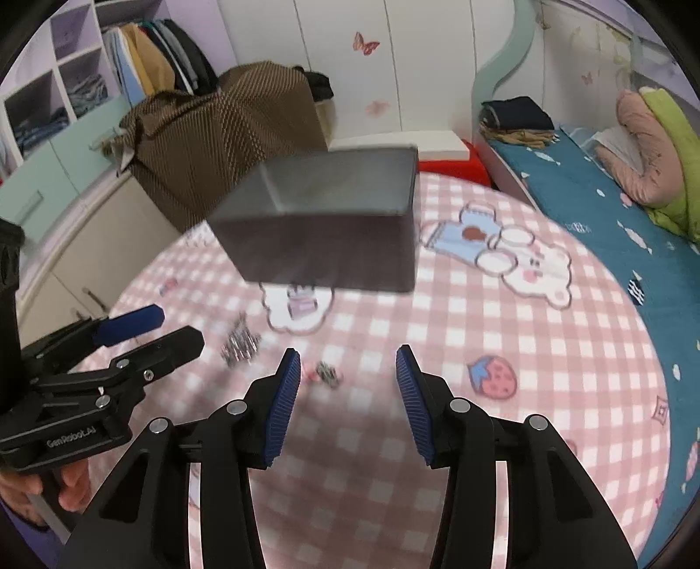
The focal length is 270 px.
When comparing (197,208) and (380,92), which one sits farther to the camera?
(380,92)

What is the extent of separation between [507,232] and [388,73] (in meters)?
1.26

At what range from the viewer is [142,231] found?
2.342ft

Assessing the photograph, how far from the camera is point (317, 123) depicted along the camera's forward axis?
90.2 cm

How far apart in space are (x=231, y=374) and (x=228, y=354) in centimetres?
1.8

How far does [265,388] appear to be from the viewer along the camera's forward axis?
0.293 feet

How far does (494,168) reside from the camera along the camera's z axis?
0.97 m

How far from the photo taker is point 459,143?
1.03 meters

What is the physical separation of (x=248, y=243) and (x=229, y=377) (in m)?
0.10

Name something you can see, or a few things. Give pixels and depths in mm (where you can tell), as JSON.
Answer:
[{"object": "blue sheet", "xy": [613, 205]}, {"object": "trinket", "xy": [323, 374], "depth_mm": 159}, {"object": "chain", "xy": [239, 345]}]

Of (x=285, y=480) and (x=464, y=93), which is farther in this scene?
(x=464, y=93)

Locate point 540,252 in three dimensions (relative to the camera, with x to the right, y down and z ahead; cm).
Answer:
(16.4, -3.2, 18.1)

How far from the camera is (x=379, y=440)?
0.419ft

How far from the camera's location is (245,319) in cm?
19.9

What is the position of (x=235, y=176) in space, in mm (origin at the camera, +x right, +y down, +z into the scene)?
(-294, -309, 638)

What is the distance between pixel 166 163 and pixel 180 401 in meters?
0.81

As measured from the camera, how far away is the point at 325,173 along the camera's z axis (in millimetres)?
224

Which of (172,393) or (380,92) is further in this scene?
(380,92)
